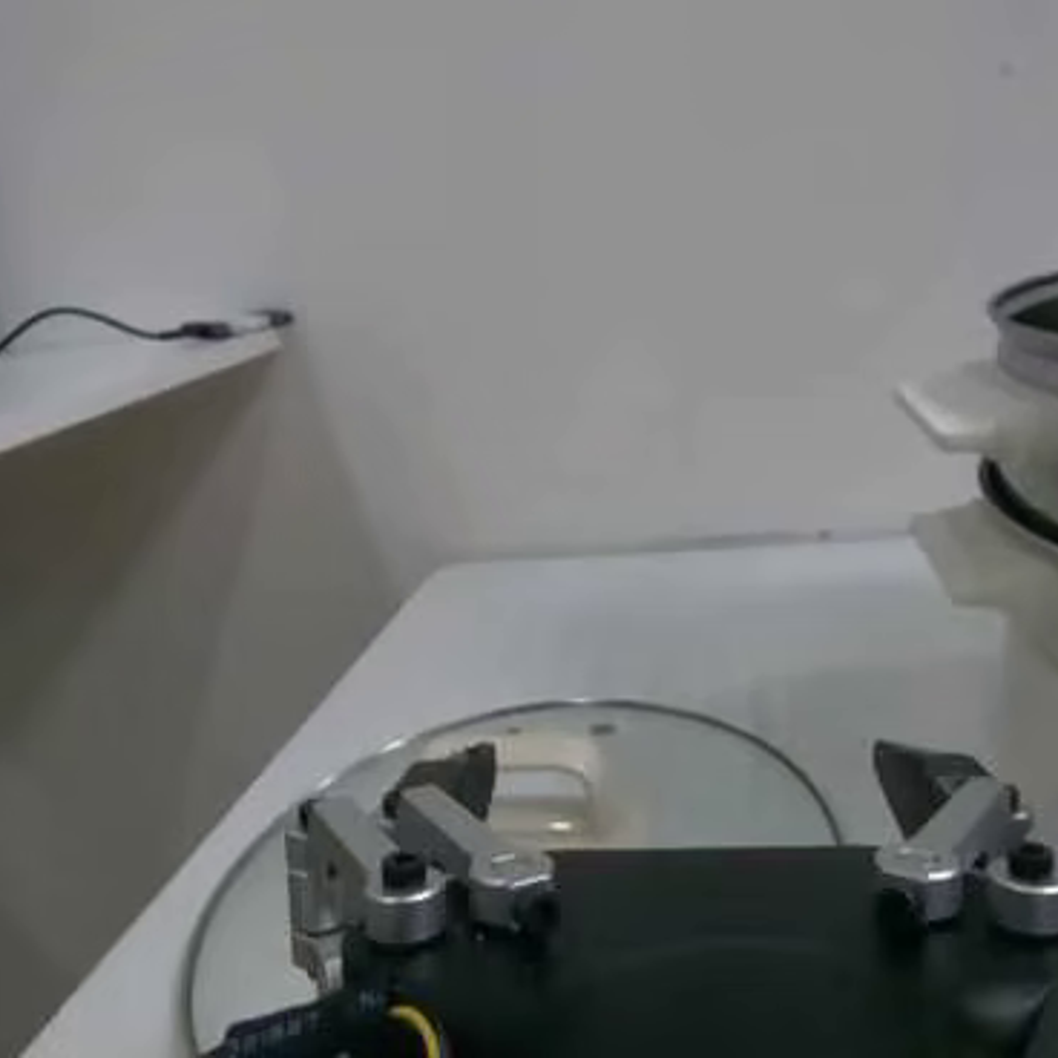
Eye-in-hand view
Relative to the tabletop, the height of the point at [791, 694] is 0.0 centimetres.
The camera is 28.7 centimetres above the tabletop.
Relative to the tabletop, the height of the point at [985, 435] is 19.0 centimetres.
